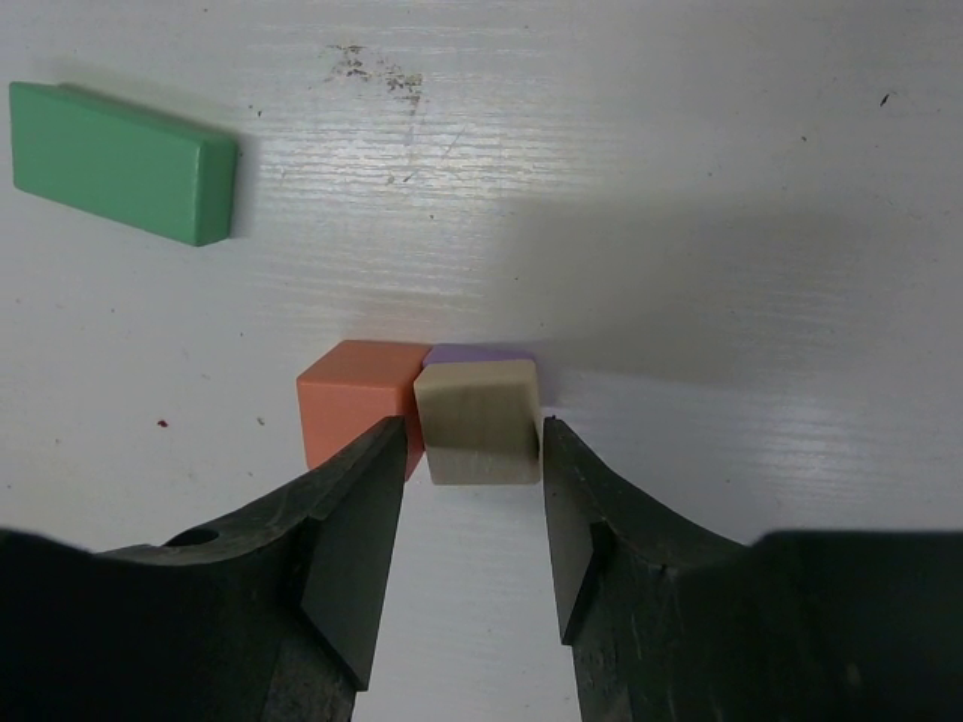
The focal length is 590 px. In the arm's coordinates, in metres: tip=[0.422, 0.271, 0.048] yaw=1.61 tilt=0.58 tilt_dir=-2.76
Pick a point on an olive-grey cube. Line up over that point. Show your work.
Olive-grey cube: at (477, 418)
Where the gripper would land: (472, 431)
Error right in the image ≈ 0.002 m
Error up in the image ≈ 0.003 m
Image right, in the arm's axes = (cos(yaw), sin(yaw)) = (cos(1.61), sin(1.61)) = (-0.039, 0.999)
Image up, in the arm's axes = (-sin(yaw), cos(yaw)) = (-0.999, -0.039)
Move = error right * image right + error up * image up = 0.002 * (-0.039, 0.999) + 0.003 * (-0.999, -0.039) = (-0.003, 0.002) m
New position = tip + move = (0.422, 0.271) + (-0.003, 0.002) = (0.419, 0.273) m
Distance to move = sqrt((-0.003)^2 + 0.002^2) = 0.004 m
Lined up to begin with (within 0.02 m)? 0.004 < 0.02, so yes
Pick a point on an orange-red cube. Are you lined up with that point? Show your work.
Orange-red cube: at (360, 397)
Where the gripper would land: (472, 431)
Error right in the image ≈ -0.029 m
Error up in the image ≈ 0.007 m
Image right, in the arm's axes = (cos(yaw), sin(yaw)) = (cos(1.61), sin(1.61)) = (-0.039, 0.999)
Image up, in the arm's axes = (-sin(yaw), cos(yaw)) = (-0.999, -0.039)
Move = error right * image right + error up * image up = -0.029 * (-0.039, 0.999) + 0.007 * (-0.999, -0.039) = (-0.006, -0.029) m
New position = tip + move = (0.422, 0.271) + (-0.006, -0.029) = (0.416, 0.242) m
Distance to move = sqrt((-0.006)^2 + (-0.029)^2) = 0.030 m
Lined up (within 0.02 m)? 0.030 >= 0.02, so no
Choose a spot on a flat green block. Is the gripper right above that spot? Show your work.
Flat green block: at (121, 161)
Where the gripper would land: (472, 431)
Error right in the image ≈ -0.100 m
Error up in the image ≈ 0.065 m
Image right, in the arm's axes = (cos(yaw), sin(yaw)) = (cos(1.61), sin(1.61)) = (-0.039, 0.999)
Image up, in the arm's axes = (-sin(yaw), cos(yaw)) = (-0.999, -0.039)
Move = error right * image right + error up * image up = -0.100 * (-0.039, 0.999) + 0.065 * (-0.999, -0.039) = (-0.061, -0.102) m
New position = tip + move = (0.422, 0.271) + (-0.061, -0.102) = (0.361, 0.169) m
Distance to move = sqrt((-0.061)^2 + (-0.102)^2) = 0.119 m
Lined up (within 0.02 m)? 0.119 >= 0.02, so no
